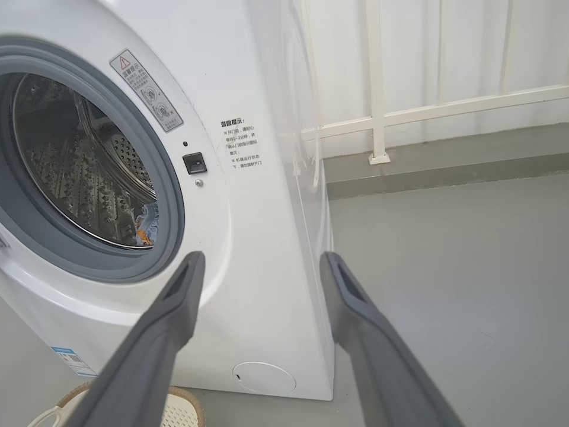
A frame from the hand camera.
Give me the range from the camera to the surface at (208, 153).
It's 28.5 cm away.

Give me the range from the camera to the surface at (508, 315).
It's 56.6 cm away.

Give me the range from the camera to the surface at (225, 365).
It's 45.5 cm away.

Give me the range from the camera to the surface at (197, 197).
It's 31.6 cm away.

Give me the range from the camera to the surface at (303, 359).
It's 41.2 cm away.

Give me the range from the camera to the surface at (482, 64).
It's 87.7 cm away.

